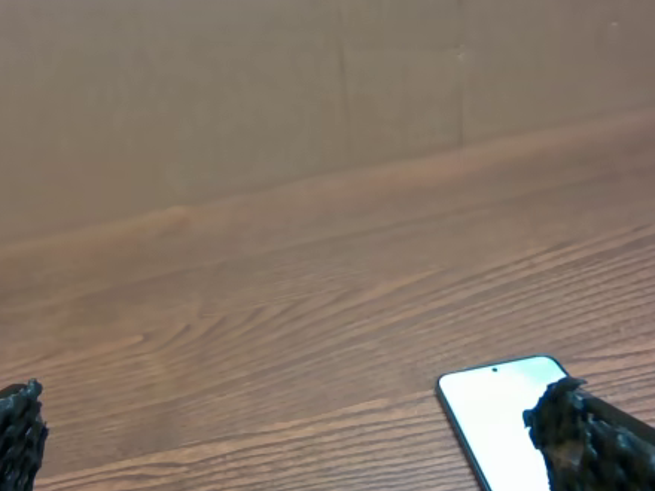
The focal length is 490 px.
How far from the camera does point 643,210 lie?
46.6 centimetres

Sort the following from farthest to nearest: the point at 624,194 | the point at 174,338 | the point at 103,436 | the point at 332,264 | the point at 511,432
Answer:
the point at 624,194
the point at 332,264
the point at 174,338
the point at 103,436
the point at 511,432

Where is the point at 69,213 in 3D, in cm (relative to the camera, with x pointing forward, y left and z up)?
(58.7, 33.2, 4.1)

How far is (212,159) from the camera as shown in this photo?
598 millimetres

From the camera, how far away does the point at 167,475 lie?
0.278m

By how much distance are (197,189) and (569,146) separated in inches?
18.01

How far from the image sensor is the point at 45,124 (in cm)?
53.5

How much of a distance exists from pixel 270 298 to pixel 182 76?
0.300m

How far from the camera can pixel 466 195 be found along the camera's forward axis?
21.07 inches

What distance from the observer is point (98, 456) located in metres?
0.293

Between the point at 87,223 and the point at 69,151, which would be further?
the point at 87,223

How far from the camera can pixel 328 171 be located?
639 millimetres

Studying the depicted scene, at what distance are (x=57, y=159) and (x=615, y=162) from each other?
639 mm

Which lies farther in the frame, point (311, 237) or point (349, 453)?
point (311, 237)

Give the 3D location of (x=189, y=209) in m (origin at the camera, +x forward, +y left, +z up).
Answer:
(0.599, 0.175, 0.046)

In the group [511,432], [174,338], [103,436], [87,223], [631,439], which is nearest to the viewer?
[631,439]

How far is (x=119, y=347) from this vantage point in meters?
0.380

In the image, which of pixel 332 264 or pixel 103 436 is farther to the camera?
pixel 332 264

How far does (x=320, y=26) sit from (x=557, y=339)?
1.366ft

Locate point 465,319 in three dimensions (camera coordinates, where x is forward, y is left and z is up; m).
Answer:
(0.368, -0.099, -0.054)

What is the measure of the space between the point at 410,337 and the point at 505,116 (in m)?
0.417

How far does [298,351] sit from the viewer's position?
1.168 ft

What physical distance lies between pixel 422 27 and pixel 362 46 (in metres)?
0.074
